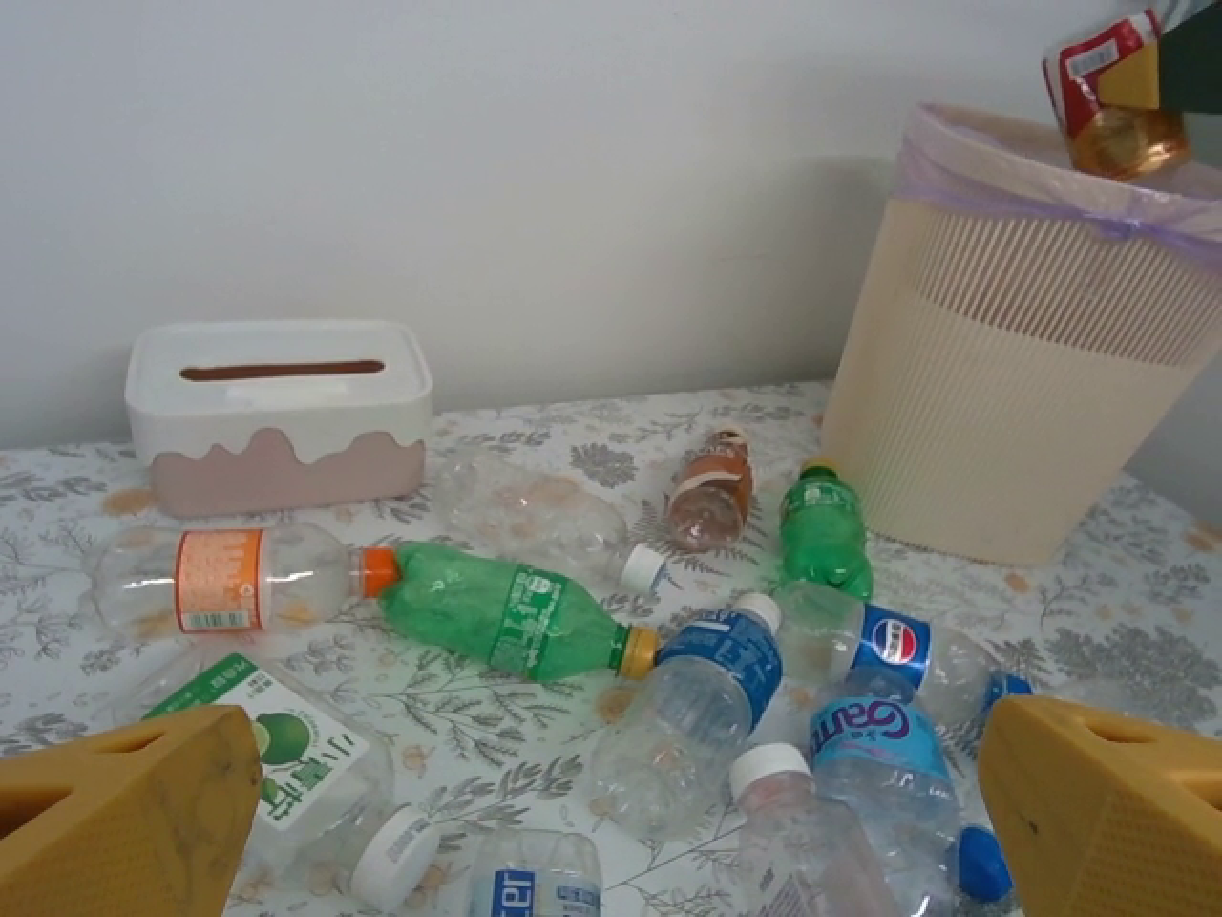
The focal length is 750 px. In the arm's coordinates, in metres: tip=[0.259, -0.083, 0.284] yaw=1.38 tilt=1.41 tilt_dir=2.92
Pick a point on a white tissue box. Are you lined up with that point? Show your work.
White tissue box: at (279, 411)
Where the gripper would land if it went straight down: below the picture
Error right in the picture ≈ -0.184 m
Error up in the picture ≈ 0.352 m
Picture right, in the arm's axes = (cos(yaw), sin(yaw)) = (cos(1.38), sin(1.38)) = (0.190, 0.982)
Picture up, in the arm's axes = (-sin(yaw), cos(yaw)) = (-0.982, 0.190)
Move = error right * picture right + error up * picture up = -0.184 * (0.190, 0.982) + 0.352 * (-0.982, 0.190) = (-0.381, -0.114) m
Target = tip + move = (0.259, -0.083) + (-0.381, -0.114) = (-0.122, -0.197) m
Length of the move = sqrt((-0.381)^2 + (-0.114)^2) = 0.398 m
Lined up (within 0.02 m)? 0.398 >= 0.02, so no
